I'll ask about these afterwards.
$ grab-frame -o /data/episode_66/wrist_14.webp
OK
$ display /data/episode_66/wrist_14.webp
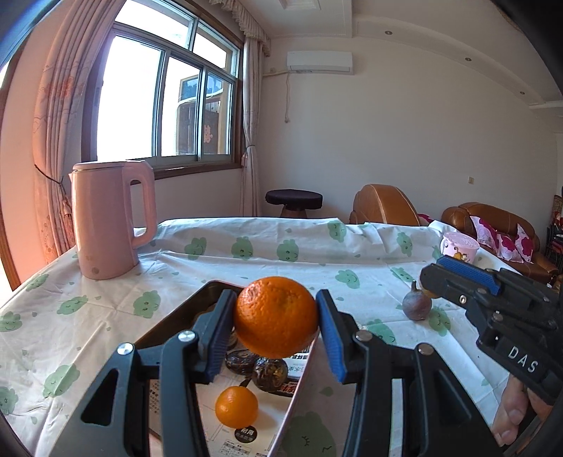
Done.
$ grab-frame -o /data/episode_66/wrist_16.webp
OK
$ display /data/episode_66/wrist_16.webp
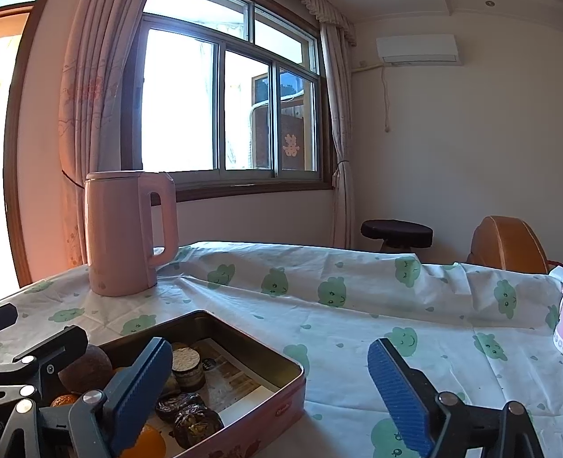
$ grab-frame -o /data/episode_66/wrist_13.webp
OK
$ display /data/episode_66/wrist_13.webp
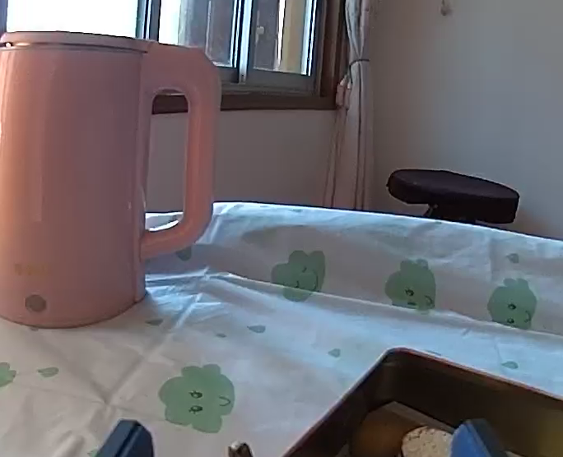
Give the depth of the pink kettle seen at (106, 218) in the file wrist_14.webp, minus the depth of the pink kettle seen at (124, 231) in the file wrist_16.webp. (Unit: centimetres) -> -10.5 centimetres.
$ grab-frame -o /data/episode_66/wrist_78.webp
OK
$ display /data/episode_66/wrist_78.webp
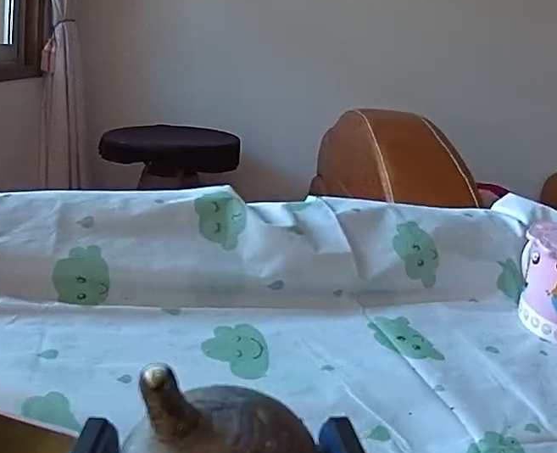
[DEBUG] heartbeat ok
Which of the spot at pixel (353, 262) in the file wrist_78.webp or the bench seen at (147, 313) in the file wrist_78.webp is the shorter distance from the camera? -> The bench seen at (147, 313) in the file wrist_78.webp.
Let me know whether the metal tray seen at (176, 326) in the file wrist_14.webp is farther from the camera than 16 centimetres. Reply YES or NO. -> YES.
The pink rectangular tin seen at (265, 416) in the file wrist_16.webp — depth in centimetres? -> Roughly 14.6 centimetres.
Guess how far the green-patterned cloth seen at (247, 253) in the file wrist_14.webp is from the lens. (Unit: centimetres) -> Roughly 43.4 centimetres.
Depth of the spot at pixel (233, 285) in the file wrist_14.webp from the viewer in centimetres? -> Roughly 26.5 centimetres.
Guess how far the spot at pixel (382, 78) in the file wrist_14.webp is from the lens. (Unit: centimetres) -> Roughly 179.4 centimetres.
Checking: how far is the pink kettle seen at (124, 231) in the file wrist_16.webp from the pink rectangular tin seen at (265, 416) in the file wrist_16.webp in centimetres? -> Roughly 38.1 centimetres.
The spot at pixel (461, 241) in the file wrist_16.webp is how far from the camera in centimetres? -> Roughly 201.5 centimetres.
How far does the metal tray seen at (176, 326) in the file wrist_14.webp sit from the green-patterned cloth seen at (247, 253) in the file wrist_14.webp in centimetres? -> Roughly 23.9 centimetres.
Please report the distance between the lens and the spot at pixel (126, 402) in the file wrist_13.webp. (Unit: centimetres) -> Roughly 26.5 centimetres.
